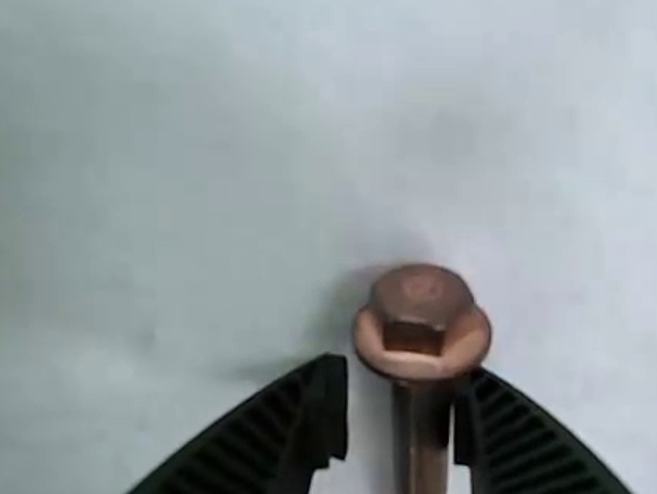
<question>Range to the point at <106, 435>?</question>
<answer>approx. 15.1 cm</answer>
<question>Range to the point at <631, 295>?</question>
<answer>approx. 13.3 cm</answer>
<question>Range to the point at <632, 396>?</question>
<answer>approx. 14.4 cm</answer>
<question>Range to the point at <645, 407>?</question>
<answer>approx. 14.5 cm</answer>
